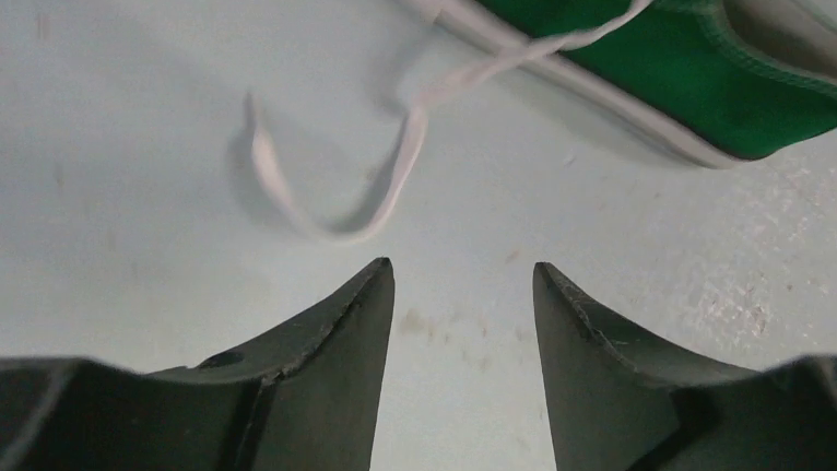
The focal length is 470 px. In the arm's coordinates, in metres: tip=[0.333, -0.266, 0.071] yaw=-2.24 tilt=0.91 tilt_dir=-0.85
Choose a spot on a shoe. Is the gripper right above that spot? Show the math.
Shoe: pixel (670, 33)
Spot straight below the gripper: (427, 254)
Offset right in the image ≈ 0.093 m
Offset up in the image ≈ 0.093 m
Image right, in the arm's axes = (cos(yaw), sin(yaw)) = (cos(-2.24), sin(-2.24)) = (-0.620, -0.784)
Image up, in the arm's axes = (-sin(yaw), cos(yaw)) = (0.784, -0.620)
Move = offset right × image right + offset up × image up = 0.093 × (-0.620, -0.784) + 0.093 × (0.784, -0.620) = (0.015, -0.131) m
Target = tip + move = (0.333, -0.266) + (0.015, -0.131) = (0.348, -0.397) m
Distance to move = √(0.015² + (-0.131)²) = 0.132 m
Lined up (within 0.02 m)? 0.132 ≥ 0.02, so no
